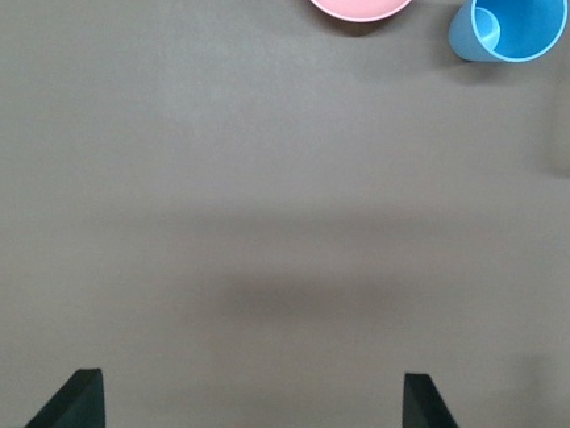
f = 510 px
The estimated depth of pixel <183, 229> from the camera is 55.9 centimeters.
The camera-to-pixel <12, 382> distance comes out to 59.0 centimeters.
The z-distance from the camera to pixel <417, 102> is 53.6 centimeters.
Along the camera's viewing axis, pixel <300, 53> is 52.8 centimeters out.
